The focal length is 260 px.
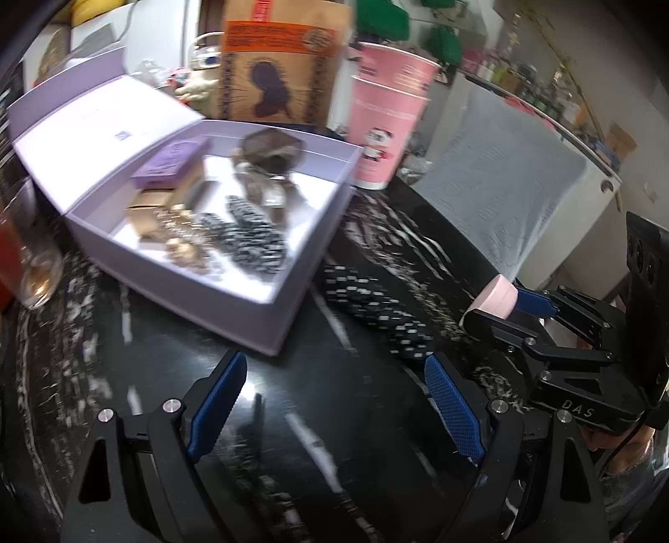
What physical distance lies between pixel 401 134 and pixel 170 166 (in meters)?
0.235

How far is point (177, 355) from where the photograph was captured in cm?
14.5

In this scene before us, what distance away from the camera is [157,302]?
0.162 m

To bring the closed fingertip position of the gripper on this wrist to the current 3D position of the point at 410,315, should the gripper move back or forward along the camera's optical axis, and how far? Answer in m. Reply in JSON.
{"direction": "forward", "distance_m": 0.039}

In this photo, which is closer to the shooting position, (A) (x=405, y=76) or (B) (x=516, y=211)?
(A) (x=405, y=76)

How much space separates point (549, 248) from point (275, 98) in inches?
60.80

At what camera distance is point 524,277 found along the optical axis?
4.218 feet

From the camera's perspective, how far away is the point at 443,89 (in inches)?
58.51

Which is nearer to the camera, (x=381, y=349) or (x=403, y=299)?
(x=381, y=349)

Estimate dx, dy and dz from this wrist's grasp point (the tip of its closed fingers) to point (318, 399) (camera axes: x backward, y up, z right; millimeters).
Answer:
(-17, -38, -9)

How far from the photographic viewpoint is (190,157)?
193 mm

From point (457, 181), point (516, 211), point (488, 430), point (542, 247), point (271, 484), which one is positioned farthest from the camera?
point (542, 247)

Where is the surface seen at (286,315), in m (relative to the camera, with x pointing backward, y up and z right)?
(-0.162, -0.021, -0.030)

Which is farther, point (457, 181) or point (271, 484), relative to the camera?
point (457, 181)

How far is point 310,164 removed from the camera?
281 millimetres

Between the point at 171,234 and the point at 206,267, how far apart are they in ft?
0.133

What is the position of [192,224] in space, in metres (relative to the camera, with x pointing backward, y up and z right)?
(-0.171, 0.044, -0.108)

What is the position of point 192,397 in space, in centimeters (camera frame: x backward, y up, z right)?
(-7.4, -4.0, -5.0)

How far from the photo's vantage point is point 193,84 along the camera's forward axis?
317 mm

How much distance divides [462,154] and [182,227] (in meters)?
0.789

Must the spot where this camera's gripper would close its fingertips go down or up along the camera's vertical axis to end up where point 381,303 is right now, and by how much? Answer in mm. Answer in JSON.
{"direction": "up", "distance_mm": 21}

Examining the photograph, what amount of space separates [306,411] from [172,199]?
19.6cm

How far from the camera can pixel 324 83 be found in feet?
0.816

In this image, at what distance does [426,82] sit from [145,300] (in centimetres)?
32.7

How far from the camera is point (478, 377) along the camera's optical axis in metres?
0.172

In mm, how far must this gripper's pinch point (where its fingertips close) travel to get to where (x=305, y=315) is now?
57

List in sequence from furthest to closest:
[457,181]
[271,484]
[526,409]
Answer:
[457,181], [526,409], [271,484]
